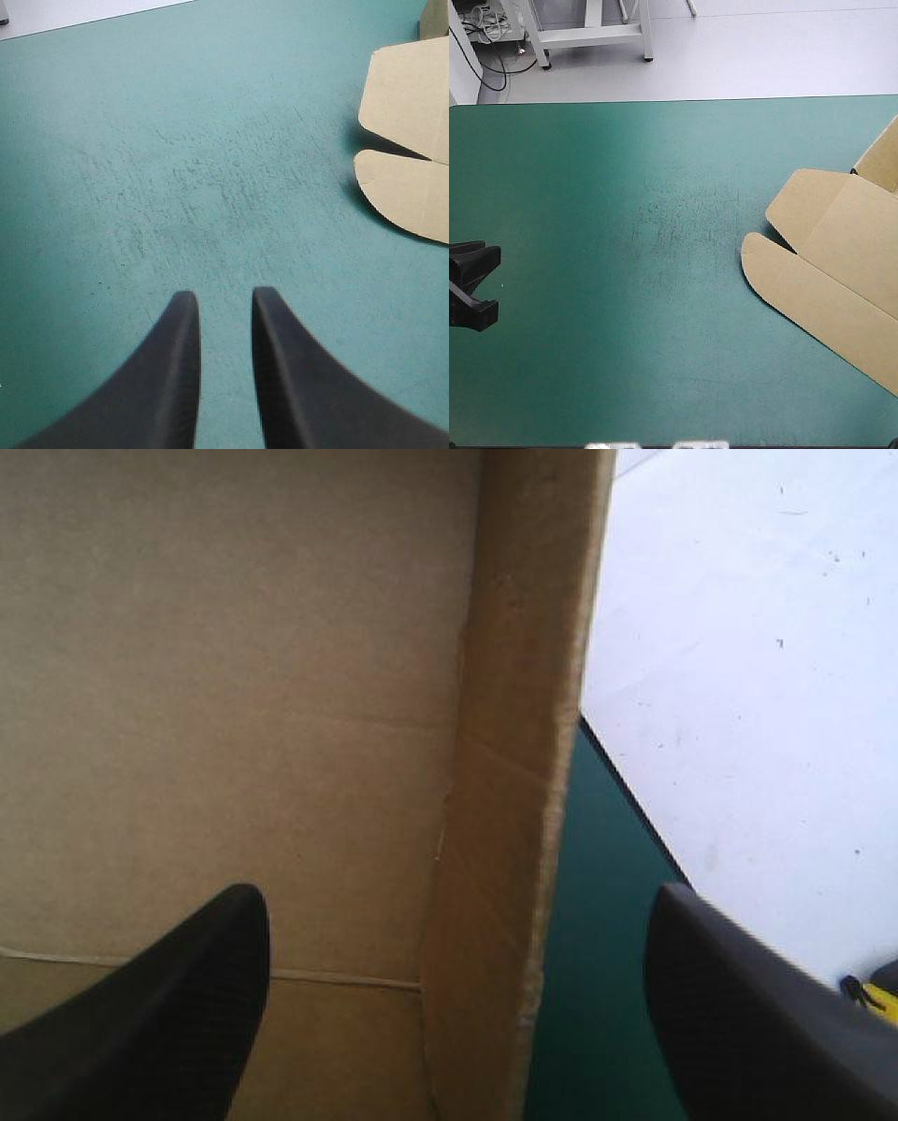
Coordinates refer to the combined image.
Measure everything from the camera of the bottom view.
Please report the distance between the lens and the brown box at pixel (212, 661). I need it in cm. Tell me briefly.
Approximately 19.9 cm.
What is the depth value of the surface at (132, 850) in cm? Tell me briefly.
20.2 cm or so.
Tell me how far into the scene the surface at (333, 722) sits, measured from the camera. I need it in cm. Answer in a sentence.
Its depth is about 20.4 cm.
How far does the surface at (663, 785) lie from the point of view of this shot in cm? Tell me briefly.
Approximately 23.0 cm.
